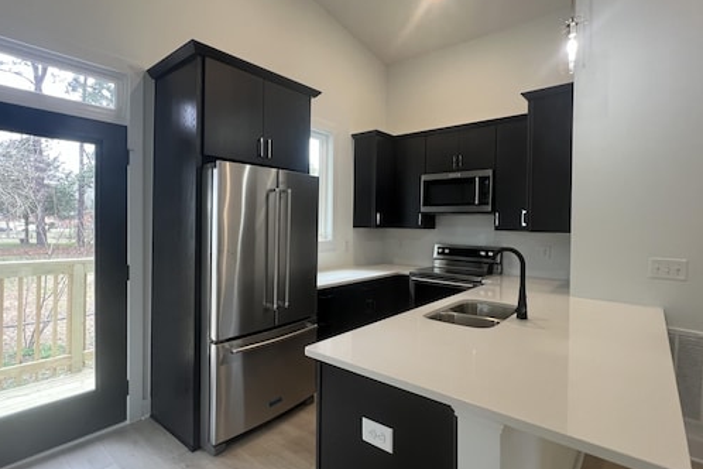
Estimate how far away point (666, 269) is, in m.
2.198
